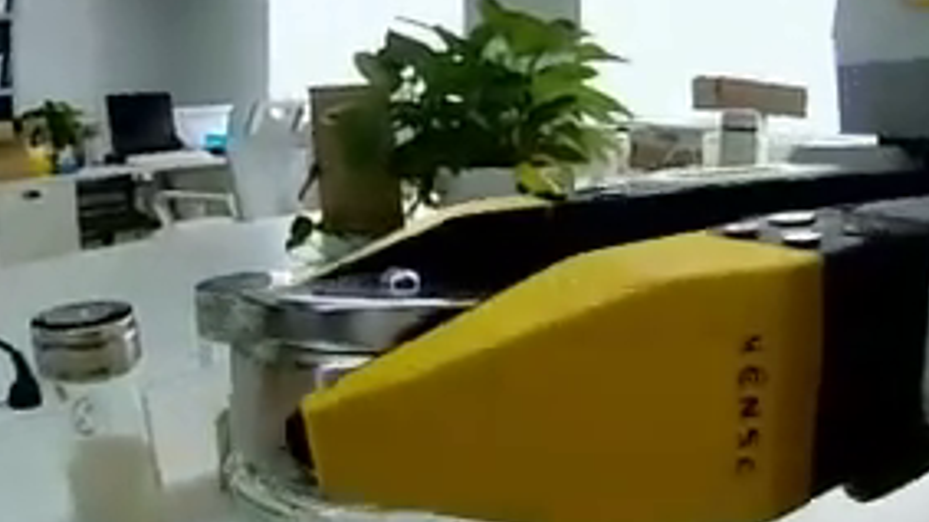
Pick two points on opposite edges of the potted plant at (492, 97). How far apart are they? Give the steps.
Actual size ≈ 35.8 cm
Edges: (343, 112), (598, 87)
Size in pixels = √((598 - 343)² + (112 - 87)²) = 256 px
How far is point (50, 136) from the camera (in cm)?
284.1
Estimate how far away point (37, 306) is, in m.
0.74
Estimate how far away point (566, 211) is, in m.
0.11
